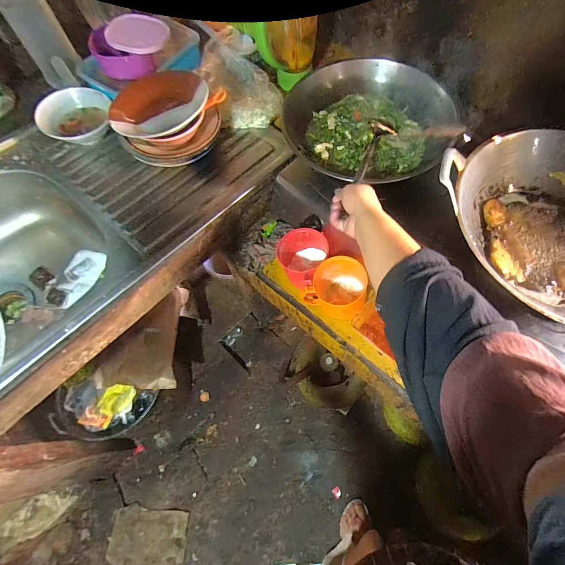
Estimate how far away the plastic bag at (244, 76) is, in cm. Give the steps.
Edges: (196, 22), (271, 123)
True span ≈ 31.9 cm
Span in pixels = √((271 - 196)² + (123 - 22)²) = 126 px
Focal length ≈ 330 px
Depth = focal length × true span / span in pixels = 330 × 31.9 / 126 = 83.5 cm
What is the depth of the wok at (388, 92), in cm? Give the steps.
Edges: (281, 121), (459, 121)
True span ≈ 37.8 cm
Span in pixels = 459 - 281 = 178 px
Depth = focal length × true span / span in pixels = 330 × 37.8 / 178 = 70.1 cm
